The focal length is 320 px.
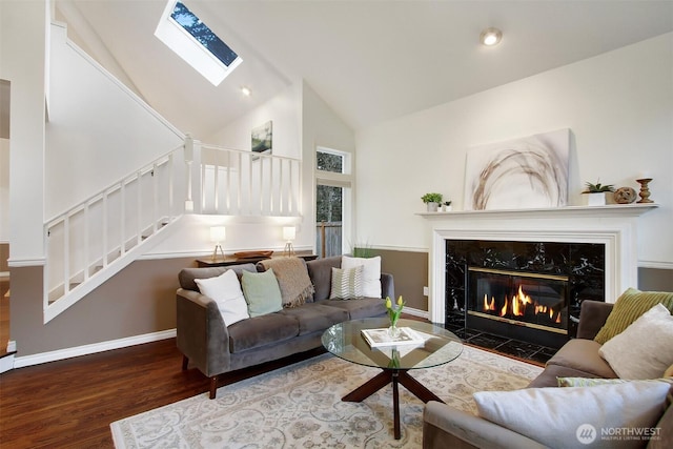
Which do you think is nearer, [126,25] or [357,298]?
[357,298]

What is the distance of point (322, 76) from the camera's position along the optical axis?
16.1 feet

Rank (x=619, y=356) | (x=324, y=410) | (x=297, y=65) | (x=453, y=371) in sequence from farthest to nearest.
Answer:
(x=297, y=65), (x=453, y=371), (x=324, y=410), (x=619, y=356)

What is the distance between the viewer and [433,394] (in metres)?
2.22

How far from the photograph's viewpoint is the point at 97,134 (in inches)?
173

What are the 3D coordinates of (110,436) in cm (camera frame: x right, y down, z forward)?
(-136, 128, 195)

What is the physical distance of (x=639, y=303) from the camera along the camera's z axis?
206 centimetres

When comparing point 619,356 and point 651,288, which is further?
point 651,288

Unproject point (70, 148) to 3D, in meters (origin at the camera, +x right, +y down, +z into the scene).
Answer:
(-3.46, -0.99, 4.21)

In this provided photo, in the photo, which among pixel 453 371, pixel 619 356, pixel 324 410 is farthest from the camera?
pixel 453 371

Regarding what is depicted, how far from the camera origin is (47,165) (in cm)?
407

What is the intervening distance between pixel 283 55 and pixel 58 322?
4.32 m

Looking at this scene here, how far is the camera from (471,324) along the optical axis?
162 inches

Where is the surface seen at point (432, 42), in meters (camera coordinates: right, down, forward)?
(1.09, -2.06, 3.67)

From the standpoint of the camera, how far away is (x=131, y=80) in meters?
6.56

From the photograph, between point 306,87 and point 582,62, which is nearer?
point 582,62

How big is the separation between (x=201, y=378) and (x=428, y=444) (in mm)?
2273

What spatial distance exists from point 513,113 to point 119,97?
5172mm

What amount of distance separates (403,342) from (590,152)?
2730 mm

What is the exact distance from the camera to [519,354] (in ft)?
10.6

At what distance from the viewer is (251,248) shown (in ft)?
15.2

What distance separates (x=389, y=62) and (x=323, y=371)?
12.2ft

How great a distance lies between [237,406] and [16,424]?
1.38m
